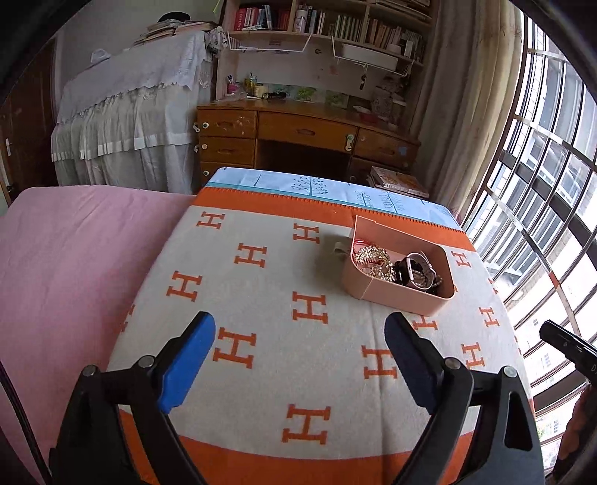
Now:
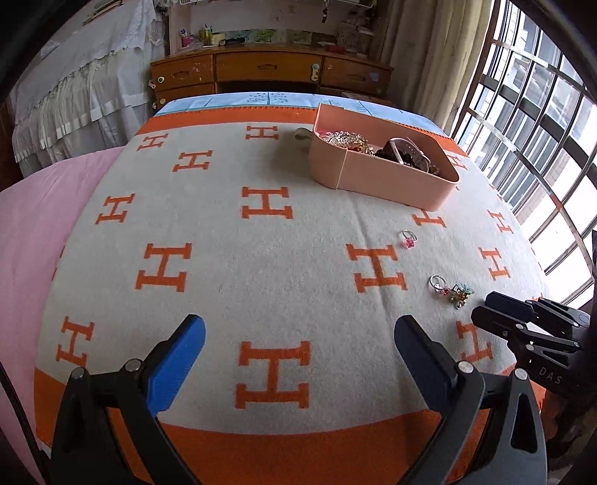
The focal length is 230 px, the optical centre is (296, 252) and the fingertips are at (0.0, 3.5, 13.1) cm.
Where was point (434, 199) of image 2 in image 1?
[432, 309]
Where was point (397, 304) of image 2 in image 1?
[388, 388]
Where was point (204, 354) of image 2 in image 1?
[265, 409]
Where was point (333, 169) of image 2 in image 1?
[359, 288]
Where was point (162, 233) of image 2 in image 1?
[230, 320]
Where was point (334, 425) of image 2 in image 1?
[339, 456]
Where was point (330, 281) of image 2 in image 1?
[348, 370]
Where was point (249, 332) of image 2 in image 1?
[294, 398]
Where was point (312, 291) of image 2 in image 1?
[336, 376]
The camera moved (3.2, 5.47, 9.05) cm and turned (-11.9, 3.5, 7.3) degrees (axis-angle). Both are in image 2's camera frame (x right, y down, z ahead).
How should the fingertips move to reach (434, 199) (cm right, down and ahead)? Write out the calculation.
In image 1: (432, 309)
Lens distortion: too large to triangulate
Depth by eye ≈ 21.5 cm
Right of the camera ≈ 15.2 cm
Down from the camera ≈ -5.9 cm
Offset = (right, down, depth) - fingertips = (15.2, -5.9, 21.5) - (0.0, 3.5, 13.1) = (15.2, -9.4, 8.4) cm
Is that point where the fingertips would close? no
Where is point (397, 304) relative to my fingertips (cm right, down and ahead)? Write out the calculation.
In image 1: (388, 388)
Lens distortion: too large to triangulate
Depth by eye ≈ 16.2 cm
Right of the camera ≈ 7.7 cm
Down from the camera ≈ 4.0 cm
Offset = (right, down, depth) - fingertips = (7.7, 4.0, 16.2) - (0.0, 3.5, 13.1) = (7.7, 0.5, 3.1) cm
Is that point where the fingertips would close? no
